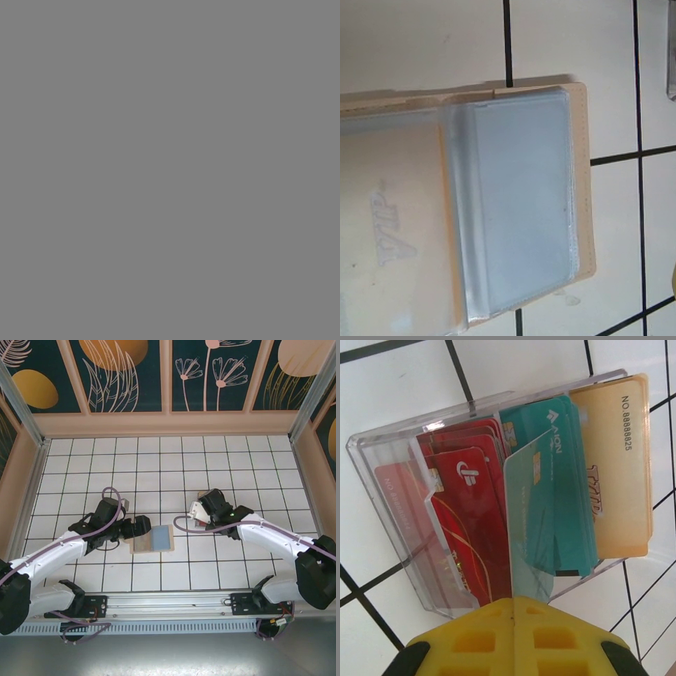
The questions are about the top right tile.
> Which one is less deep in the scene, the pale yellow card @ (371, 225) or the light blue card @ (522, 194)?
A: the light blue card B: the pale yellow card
B: the pale yellow card
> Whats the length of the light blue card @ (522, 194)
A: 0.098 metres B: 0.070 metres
A: 0.098 metres
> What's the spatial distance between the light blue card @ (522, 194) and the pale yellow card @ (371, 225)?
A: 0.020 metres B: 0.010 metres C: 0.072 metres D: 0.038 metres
C: 0.072 metres
